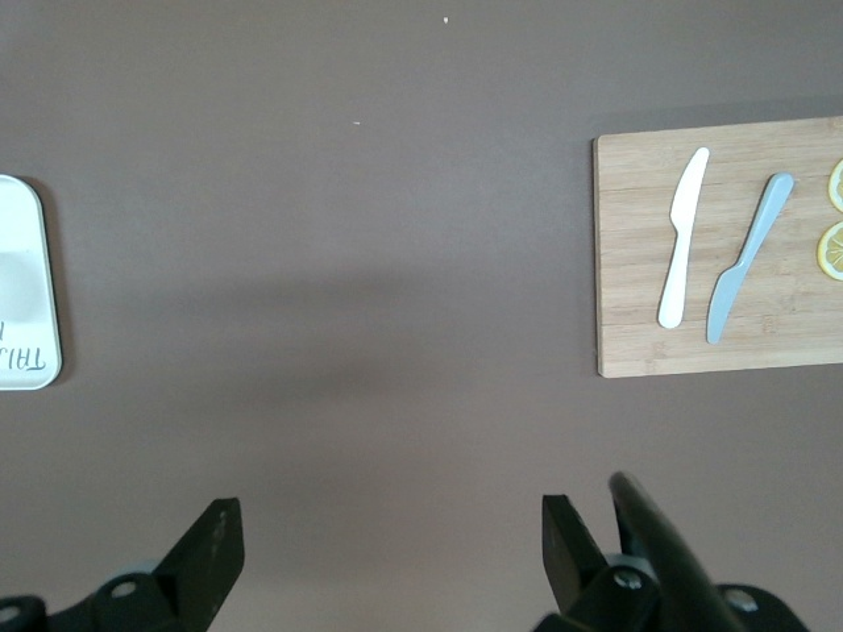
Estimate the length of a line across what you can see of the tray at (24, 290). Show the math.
Physical span ≈ 21.4 cm
Opposite edges: (31, 186), (31, 390)
Span in pixels = 390 − 186 = 204 px
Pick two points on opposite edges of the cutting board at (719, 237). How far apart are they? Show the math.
Physical span ≈ 24.1 cm
Opposite edges: (713, 127), (727, 370)
Span in pixels = √((727 − 713)² + (370 − 127)²) = 243 px
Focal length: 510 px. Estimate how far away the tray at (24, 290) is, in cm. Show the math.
Distance from the camera = focal length × physical span ÷ span in pixels = 510 × 21.4 ÷ 204 = 53.5 cm
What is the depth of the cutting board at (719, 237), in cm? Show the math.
Distance from the camera = focal length × physical span ÷ span in pixels = 510 × 24.1 ÷ 243 = 50.6 cm
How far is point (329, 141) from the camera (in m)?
0.497
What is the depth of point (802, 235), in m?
0.496
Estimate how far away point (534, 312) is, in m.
0.520
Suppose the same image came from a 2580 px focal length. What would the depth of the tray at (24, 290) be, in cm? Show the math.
Distance from the camera = focal length × physical span ÷ span in pixels = 2580 × 21.4 ÷ 204 = 270.6 cm
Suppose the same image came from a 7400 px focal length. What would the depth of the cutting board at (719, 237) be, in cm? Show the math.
Distance from the camera = focal length × physical span ÷ span in pixels = 7400 × 24.1 ÷ 243 = 733.9 cm
